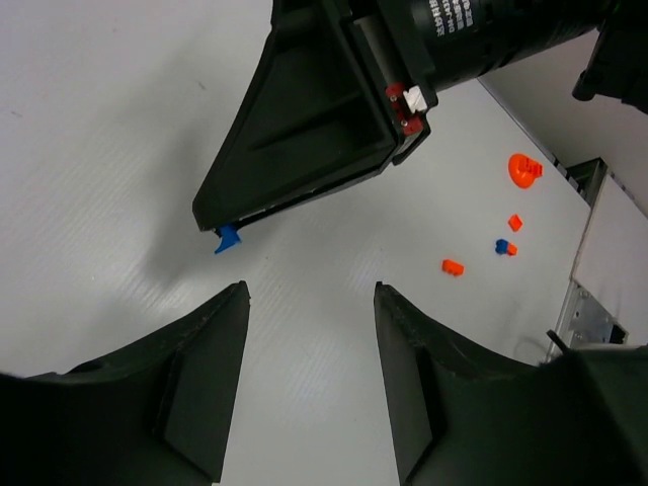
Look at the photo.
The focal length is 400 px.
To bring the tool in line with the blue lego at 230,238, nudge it left.
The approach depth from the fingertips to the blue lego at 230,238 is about 1 inch.
